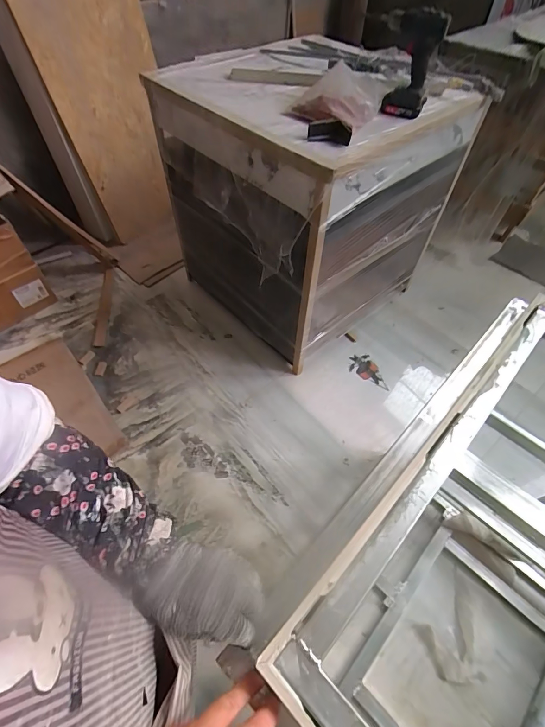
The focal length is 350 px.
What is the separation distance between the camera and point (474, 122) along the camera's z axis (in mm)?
1207

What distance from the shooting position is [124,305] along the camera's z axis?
1.77m

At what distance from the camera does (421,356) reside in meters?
1.62

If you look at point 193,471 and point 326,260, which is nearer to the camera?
point 326,260

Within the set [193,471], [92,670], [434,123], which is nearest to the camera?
[92,670]

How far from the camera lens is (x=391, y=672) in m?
0.99

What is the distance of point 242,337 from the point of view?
165.4 cm

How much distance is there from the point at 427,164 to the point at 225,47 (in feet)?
4.39

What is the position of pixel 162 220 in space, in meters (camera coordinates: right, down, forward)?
(-0.596, -0.771, 1.903)

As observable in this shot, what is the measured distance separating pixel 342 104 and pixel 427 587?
55.53 inches

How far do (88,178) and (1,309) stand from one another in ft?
2.45

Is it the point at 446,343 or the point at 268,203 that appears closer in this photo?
the point at 268,203

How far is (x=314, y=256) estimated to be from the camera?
41.84 inches

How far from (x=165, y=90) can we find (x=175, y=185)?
31.7 cm

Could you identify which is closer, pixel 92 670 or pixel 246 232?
pixel 92 670

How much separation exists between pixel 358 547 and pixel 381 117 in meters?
1.15

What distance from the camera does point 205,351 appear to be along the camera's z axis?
1.61 meters

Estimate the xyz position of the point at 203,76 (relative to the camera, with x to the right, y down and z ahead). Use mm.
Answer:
(-226, -942, 1154)

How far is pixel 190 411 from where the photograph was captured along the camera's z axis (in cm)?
141.9

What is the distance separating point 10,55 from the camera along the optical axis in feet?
4.70

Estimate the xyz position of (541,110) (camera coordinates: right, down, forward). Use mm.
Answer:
(1129, -1059, 1474)

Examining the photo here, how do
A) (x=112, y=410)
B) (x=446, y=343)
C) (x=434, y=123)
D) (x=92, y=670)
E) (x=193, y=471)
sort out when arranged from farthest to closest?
(x=446, y=343) → (x=112, y=410) → (x=193, y=471) → (x=434, y=123) → (x=92, y=670)

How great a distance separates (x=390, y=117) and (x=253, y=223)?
19.85 inches
